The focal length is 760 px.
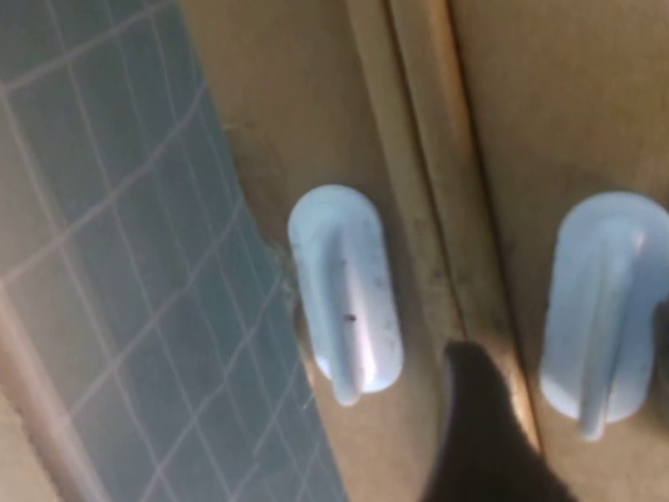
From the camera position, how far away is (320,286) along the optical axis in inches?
4.47

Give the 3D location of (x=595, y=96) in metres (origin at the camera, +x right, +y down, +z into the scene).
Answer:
(0.032, -0.019, 0.095)

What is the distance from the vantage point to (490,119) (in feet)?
0.327

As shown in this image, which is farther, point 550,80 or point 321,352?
point 321,352

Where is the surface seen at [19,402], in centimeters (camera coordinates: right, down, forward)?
(-6.8, 3.3, 16.4)

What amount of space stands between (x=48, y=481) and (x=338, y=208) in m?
0.108

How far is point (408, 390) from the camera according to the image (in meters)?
0.127

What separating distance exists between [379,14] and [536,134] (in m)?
0.025

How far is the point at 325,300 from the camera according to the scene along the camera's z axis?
11.5cm

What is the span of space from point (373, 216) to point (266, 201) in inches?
0.66

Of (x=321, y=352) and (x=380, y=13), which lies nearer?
(x=380, y=13)

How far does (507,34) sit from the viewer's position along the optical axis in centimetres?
9.4

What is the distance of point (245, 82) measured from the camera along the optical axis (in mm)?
105

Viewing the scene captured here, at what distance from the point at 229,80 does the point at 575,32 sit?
0.046 m

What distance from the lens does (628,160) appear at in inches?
3.86

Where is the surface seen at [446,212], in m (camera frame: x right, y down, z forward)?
(0.016, -0.005, 0.107)

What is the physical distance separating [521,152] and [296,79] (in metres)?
0.032

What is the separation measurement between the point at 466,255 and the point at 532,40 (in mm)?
31

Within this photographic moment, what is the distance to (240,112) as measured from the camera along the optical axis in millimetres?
108

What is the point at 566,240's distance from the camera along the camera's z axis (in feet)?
0.341

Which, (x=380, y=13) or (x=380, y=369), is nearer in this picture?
(x=380, y=13)
